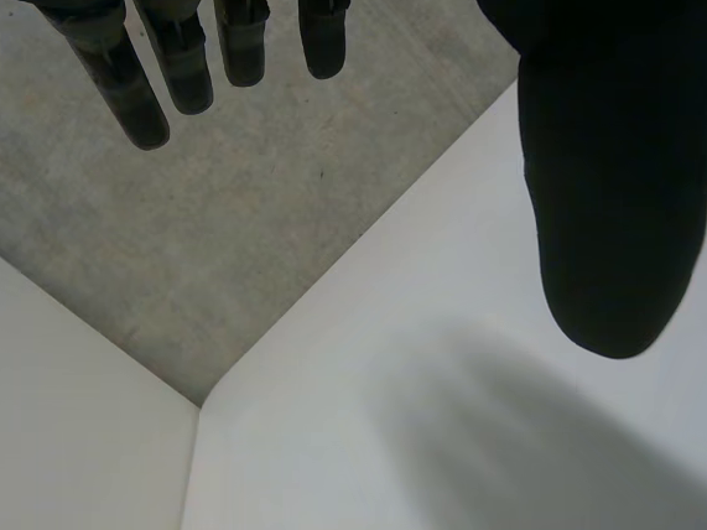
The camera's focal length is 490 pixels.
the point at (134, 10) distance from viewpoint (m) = 0.56
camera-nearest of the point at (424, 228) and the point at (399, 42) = point at (424, 228)
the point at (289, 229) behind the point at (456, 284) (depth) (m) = 0.25
